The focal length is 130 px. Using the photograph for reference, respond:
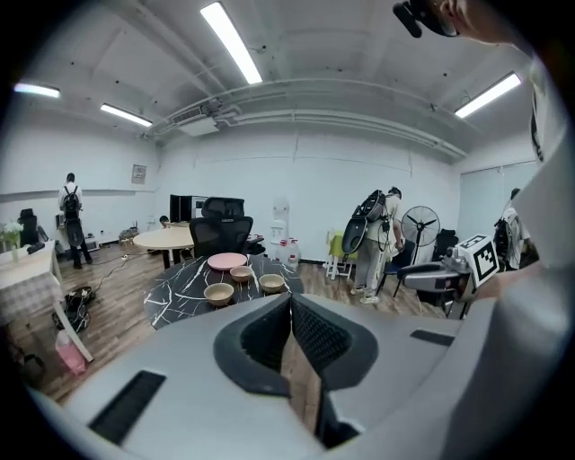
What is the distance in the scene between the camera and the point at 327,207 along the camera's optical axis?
2492 mm

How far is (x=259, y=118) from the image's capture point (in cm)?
206.5

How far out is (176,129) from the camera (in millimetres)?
2772

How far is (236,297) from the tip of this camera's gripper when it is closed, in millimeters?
519

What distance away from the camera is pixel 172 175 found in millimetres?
3005

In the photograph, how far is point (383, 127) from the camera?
5.720 ft

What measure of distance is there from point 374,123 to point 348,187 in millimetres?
1267

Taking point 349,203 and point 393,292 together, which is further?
point 349,203

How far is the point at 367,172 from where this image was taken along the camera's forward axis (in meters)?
2.300

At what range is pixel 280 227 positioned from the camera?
247.1cm

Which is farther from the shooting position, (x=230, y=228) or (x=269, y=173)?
(x=269, y=173)

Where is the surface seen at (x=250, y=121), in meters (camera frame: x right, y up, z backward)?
(-0.712, 2.047, -2.120)

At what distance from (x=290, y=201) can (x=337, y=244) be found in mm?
1210

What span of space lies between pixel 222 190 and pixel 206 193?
475 millimetres

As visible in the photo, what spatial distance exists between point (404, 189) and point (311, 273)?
2545mm

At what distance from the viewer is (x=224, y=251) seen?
1084 millimetres

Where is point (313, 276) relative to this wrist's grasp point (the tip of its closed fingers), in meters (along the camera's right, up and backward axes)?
(0.413, -0.727, -2.071)

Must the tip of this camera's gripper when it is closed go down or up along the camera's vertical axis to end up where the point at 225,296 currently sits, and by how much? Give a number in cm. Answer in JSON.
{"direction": "down", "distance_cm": 21.9}

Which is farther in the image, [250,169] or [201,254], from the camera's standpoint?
[250,169]

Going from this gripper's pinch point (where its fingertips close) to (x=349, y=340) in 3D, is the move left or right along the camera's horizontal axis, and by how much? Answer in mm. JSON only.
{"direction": "right", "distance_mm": 19}

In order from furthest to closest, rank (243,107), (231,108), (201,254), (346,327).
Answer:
(243,107)
(231,108)
(201,254)
(346,327)

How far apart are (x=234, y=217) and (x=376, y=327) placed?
1052 mm

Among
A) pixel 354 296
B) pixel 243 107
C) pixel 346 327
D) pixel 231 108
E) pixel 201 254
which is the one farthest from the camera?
pixel 243 107

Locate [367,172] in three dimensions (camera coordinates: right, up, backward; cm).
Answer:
(155.1, 112.2, -229.7)

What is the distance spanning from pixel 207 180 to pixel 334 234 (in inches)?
118.65

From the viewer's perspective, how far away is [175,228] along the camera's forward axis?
1.568 m

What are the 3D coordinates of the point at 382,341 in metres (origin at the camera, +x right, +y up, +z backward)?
(0.039, -0.047, -0.040)
